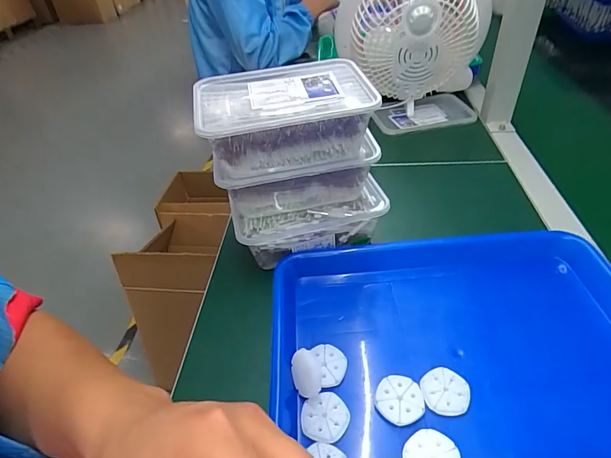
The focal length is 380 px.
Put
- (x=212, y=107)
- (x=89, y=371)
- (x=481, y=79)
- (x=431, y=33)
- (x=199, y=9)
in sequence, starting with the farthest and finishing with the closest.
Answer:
(x=199, y=9)
(x=481, y=79)
(x=431, y=33)
(x=212, y=107)
(x=89, y=371)

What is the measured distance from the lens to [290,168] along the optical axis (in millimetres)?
383

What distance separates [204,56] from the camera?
111.5 centimetres

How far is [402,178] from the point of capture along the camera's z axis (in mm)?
595

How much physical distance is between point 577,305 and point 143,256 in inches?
30.92

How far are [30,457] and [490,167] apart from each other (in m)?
0.625

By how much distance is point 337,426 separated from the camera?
0.303 meters

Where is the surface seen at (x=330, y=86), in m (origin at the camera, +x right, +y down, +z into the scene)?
(0.024, -0.141, 0.381)

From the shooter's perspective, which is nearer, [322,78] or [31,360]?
[31,360]

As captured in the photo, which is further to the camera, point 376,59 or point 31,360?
point 376,59

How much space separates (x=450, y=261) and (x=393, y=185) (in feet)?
0.707

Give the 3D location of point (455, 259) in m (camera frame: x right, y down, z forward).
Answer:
(0.161, 0.033, 0.412)

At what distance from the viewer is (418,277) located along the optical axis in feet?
1.383

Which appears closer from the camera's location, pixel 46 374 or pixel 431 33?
pixel 46 374

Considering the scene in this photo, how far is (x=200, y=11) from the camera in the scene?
39.64 inches

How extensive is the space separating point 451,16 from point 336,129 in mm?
359

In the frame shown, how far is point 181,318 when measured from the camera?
0.918 metres

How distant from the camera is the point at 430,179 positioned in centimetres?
59.5

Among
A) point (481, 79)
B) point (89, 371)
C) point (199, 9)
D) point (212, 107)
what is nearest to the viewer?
point (89, 371)

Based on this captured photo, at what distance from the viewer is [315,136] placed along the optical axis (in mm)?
376

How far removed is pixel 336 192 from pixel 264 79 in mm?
141

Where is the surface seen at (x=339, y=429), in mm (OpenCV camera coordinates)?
(26, 158, 302)

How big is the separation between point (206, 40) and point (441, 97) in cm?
68.0
